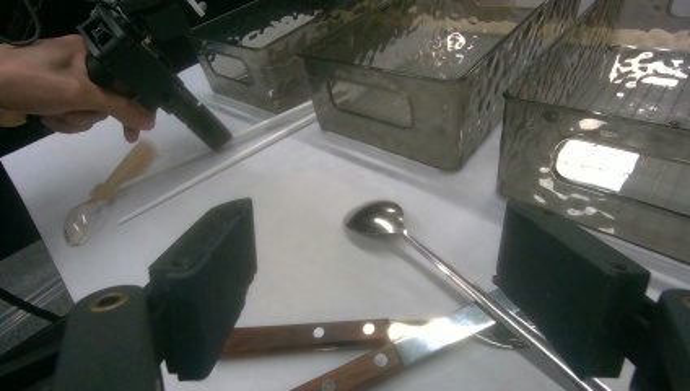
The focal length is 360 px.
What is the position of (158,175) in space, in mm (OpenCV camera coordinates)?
(-183, -20, 348)

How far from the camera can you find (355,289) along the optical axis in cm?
21.4

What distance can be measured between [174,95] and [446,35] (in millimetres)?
344

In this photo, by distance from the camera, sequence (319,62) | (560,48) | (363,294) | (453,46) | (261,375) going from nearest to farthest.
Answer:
(261,375) → (363,294) → (560,48) → (319,62) → (453,46)

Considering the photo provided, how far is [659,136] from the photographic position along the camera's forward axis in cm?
15.5

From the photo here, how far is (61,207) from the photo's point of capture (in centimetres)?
34.0

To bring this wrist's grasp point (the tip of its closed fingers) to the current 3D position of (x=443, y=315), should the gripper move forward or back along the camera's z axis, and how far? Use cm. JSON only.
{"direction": "forward", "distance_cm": 8.0}

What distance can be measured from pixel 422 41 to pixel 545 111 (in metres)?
0.296

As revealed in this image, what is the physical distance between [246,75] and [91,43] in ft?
0.492

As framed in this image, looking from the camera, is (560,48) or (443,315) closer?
(443,315)

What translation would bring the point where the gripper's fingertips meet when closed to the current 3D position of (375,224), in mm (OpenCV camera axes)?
(12, 12, 126)

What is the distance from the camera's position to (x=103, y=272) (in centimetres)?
26.5

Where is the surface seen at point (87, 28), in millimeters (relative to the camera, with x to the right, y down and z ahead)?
(-184, -120, 251)

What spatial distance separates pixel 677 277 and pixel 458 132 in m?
0.142

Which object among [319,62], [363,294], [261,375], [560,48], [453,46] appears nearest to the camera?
[261,375]

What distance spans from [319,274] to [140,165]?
0.248 meters

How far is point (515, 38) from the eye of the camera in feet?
0.850

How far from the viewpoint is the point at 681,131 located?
0.149 m

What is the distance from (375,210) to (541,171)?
10.5cm

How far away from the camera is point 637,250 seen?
0.196 metres

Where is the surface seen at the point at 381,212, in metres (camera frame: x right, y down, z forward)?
(0.025, 0.012, 0.243)

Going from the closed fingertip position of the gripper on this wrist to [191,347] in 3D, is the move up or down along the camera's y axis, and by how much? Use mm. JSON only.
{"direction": "down", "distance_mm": 23}

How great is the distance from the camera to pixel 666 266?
7.38 inches

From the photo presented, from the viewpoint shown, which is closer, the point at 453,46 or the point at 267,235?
the point at 267,235

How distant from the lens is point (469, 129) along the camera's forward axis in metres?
0.256

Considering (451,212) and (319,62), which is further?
(319,62)

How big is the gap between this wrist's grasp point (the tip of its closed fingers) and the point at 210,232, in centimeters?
5.2
